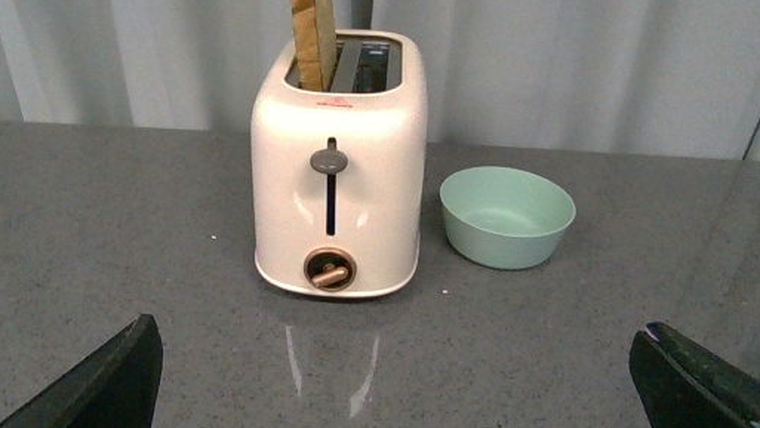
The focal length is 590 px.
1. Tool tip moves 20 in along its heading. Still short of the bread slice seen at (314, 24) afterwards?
no
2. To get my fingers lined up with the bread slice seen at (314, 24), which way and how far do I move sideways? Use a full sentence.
In the left-right direction, the bread slice seen at (314, 24) is displaced from the claw by 2.6 cm to the left.
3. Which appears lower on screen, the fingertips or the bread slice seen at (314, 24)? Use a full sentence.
In the image, the fingertips appear lower than the bread slice seen at (314, 24).
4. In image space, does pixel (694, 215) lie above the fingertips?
Yes.
